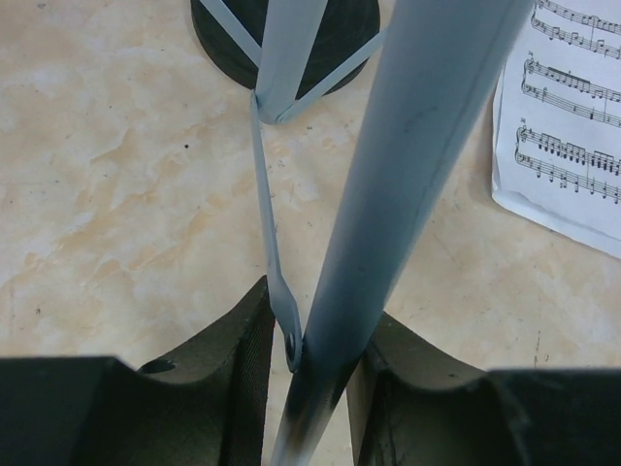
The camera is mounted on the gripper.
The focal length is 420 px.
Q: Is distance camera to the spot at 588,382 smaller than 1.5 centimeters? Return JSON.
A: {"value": false}
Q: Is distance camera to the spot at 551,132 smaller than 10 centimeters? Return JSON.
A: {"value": false}
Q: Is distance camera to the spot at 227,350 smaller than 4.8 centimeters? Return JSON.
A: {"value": false}
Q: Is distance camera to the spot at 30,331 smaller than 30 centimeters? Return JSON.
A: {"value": true}
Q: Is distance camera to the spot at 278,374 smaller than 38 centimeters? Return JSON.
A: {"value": true}
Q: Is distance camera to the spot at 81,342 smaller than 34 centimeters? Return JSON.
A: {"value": true}
